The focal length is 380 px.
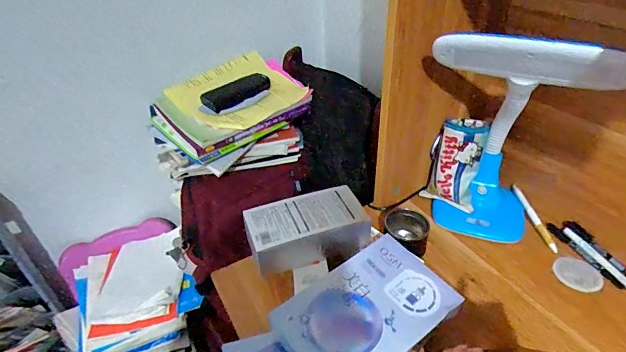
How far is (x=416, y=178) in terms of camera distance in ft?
2.343

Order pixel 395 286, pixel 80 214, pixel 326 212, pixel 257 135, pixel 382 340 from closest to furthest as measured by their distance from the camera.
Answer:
1. pixel 382 340
2. pixel 395 286
3. pixel 326 212
4. pixel 257 135
5. pixel 80 214

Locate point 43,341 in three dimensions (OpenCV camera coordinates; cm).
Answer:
(-68.5, 42.1, 97.3)

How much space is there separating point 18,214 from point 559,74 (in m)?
1.113

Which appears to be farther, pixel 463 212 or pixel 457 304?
pixel 463 212

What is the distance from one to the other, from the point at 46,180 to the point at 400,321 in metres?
0.849

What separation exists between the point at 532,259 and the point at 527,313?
9.6 cm

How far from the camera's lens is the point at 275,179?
90.0 centimetres

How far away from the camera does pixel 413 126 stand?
0.636 m

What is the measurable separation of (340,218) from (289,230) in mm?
73

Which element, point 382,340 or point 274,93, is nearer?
point 382,340

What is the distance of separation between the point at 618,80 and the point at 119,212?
1.229m

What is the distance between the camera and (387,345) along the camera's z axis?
0.425 m

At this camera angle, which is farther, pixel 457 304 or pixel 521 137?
pixel 521 137

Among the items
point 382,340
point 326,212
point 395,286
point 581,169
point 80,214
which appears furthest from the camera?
point 80,214

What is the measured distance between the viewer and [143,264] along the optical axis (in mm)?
918

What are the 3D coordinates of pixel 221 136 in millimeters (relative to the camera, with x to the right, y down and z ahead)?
(-186, -80, 781)

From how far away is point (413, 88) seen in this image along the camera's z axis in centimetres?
58.6

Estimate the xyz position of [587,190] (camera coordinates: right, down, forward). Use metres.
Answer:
(0.429, 0.022, 0.599)

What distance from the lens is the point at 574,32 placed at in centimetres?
52.7

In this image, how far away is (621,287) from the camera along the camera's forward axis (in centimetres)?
54.3

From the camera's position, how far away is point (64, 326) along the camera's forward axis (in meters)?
0.998

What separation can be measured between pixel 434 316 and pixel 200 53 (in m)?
0.686
